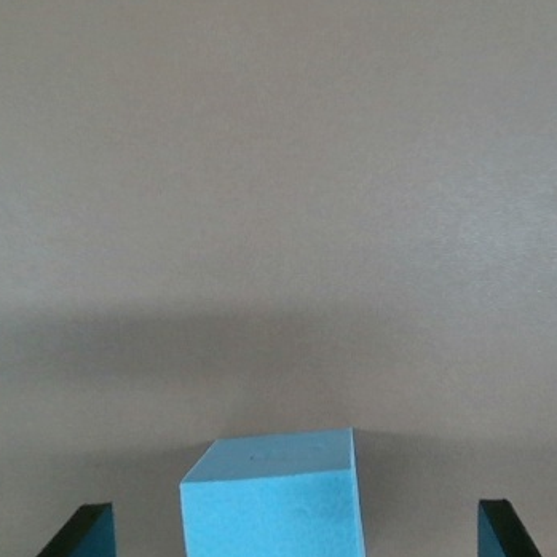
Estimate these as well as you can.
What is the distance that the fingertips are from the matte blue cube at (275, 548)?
I'd put it at 2.0in.

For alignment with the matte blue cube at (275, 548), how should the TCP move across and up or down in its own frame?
Move the gripper 0.4in left and 1.3in down.

